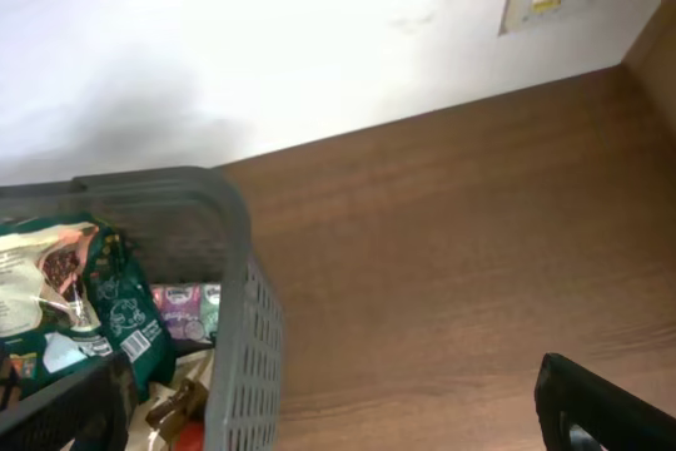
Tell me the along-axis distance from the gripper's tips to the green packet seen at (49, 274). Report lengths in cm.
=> ~28.0 cm.
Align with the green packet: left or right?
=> Left.
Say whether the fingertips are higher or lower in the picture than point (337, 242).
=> Lower.
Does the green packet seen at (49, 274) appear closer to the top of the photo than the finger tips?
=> Yes.
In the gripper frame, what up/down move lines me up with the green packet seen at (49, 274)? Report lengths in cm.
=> Down by 14.7 cm.
